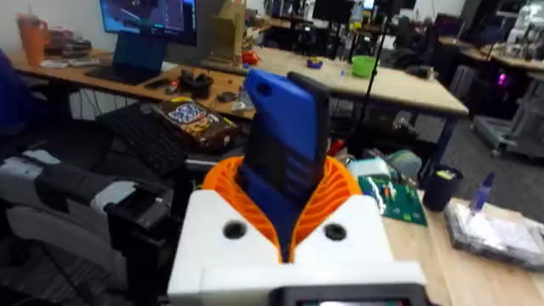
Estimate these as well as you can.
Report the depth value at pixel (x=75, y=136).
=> 1.68 m.
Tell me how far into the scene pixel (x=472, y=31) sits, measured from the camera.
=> 5.91 m.
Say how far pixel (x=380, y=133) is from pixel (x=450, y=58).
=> 4.13 m.
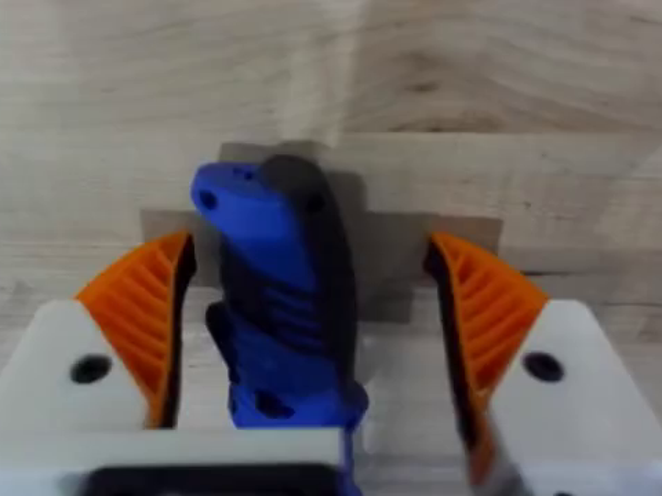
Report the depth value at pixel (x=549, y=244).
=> 0.20 m.
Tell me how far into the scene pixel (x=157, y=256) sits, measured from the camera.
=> 0.17 m.
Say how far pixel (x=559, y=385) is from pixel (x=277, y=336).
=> 0.10 m.
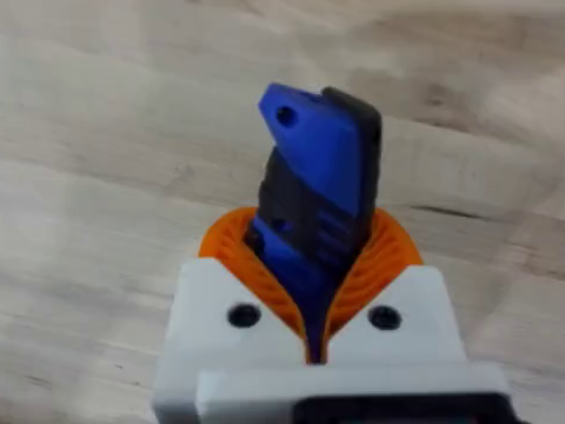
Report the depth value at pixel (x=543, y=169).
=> 0.30 m.
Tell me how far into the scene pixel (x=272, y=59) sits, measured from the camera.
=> 0.30 m.
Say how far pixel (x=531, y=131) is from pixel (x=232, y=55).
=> 0.22 m.
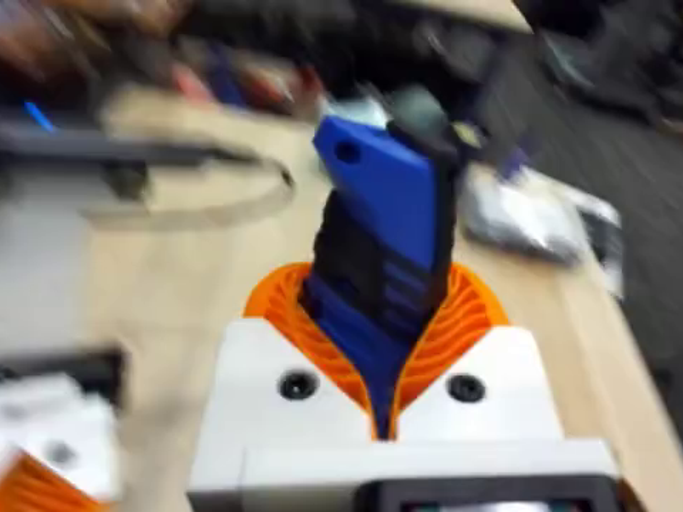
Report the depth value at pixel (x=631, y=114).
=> 3.70 m.
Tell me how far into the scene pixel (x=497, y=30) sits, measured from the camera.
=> 2.14 m.
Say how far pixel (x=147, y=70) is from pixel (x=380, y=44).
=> 1.79 m.
